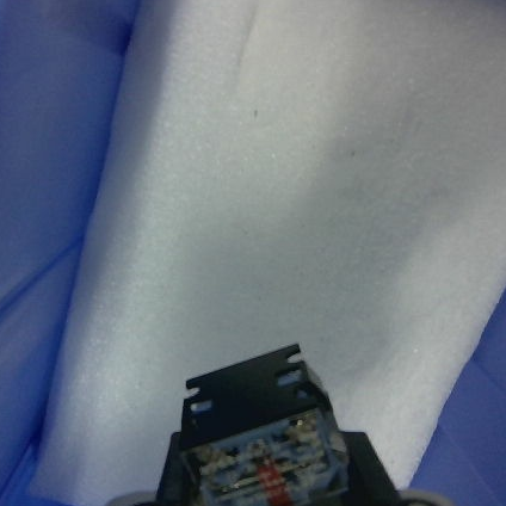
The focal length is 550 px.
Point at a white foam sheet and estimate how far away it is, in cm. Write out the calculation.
Position in the image: (341, 154)
Edge pixels: (97, 202), (499, 293)
Size in pixels = √((499 − 97)² + (293 − 202)²) = 412 px
Physical size ≈ 16.7 cm
Depth = focal length × physical size ÷ size in pixels = 550 × 16.7 ÷ 412 = 22.3 cm
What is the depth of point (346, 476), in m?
0.124
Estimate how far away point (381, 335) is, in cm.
23.3
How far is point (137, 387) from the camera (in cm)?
23.8
